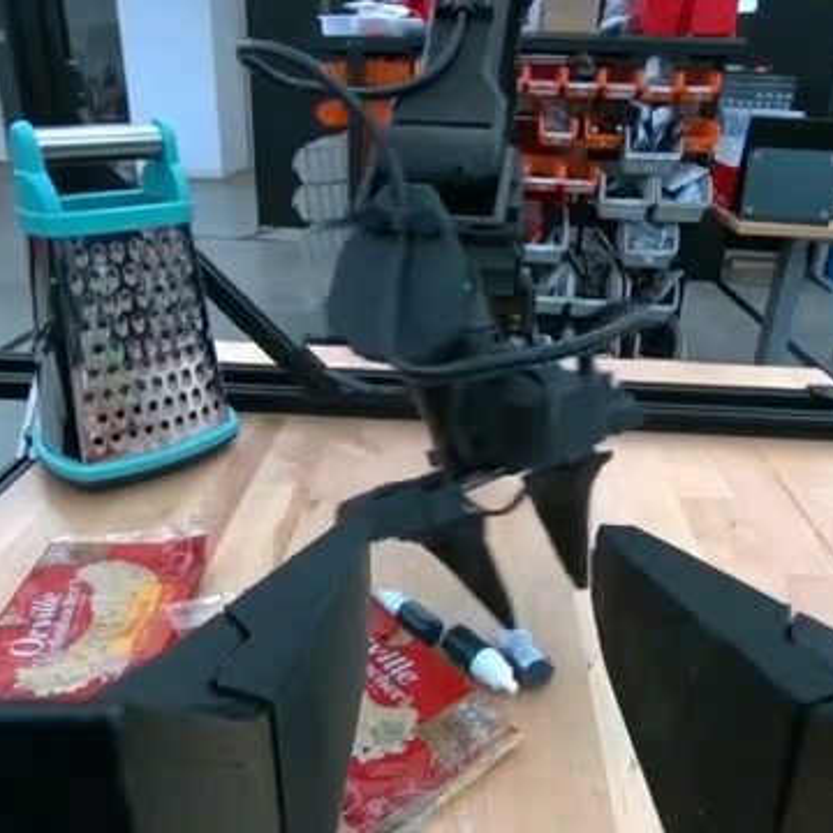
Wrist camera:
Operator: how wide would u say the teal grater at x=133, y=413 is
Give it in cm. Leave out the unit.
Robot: 12.0
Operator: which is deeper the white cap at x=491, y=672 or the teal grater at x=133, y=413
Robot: teal grater
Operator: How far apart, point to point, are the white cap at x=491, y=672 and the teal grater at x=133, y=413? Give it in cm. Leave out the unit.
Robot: 33.5
